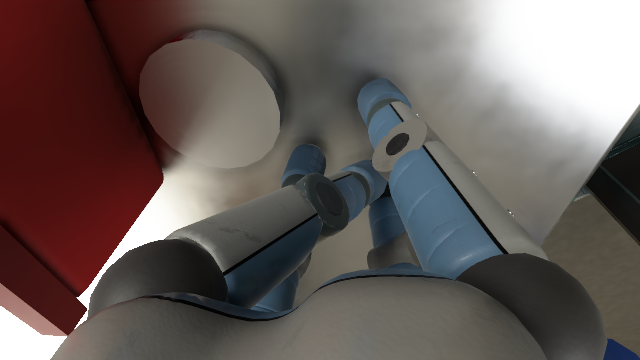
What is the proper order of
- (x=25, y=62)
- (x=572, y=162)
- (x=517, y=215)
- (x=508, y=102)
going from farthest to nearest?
1. (x=517, y=215)
2. (x=572, y=162)
3. (x=508, y=102)
4. (x=25, y=62)

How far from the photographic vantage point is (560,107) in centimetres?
15.4

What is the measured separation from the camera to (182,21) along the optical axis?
0.14 meters

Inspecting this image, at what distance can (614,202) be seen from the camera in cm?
77.4

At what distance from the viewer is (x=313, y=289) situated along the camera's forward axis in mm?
282

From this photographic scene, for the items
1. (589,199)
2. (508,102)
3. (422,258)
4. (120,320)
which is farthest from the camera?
(589,199)

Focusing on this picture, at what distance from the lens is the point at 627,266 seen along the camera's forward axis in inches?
61.19

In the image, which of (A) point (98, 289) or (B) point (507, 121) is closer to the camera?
(A) point (98, 289)

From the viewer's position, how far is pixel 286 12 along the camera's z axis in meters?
0.13

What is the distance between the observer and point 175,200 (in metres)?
0.22

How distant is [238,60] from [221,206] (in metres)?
0.12

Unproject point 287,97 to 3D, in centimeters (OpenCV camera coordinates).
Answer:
(-1.7, -4.4, 16.0)

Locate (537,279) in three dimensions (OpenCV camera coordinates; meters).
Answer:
(0.033, 0.015, 0.046)

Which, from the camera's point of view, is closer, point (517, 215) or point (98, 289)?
point (98, 289)

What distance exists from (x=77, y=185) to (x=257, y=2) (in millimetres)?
112

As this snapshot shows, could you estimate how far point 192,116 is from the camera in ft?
0.50

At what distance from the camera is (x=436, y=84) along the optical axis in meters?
0.15

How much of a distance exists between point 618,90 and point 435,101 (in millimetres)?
87

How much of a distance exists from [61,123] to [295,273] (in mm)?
113

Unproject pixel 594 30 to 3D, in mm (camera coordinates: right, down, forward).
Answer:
(120, -65, 131)

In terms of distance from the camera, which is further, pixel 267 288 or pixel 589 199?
pixel 589 199

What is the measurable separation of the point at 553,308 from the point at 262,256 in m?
0.05

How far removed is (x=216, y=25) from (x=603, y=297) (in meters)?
2.46
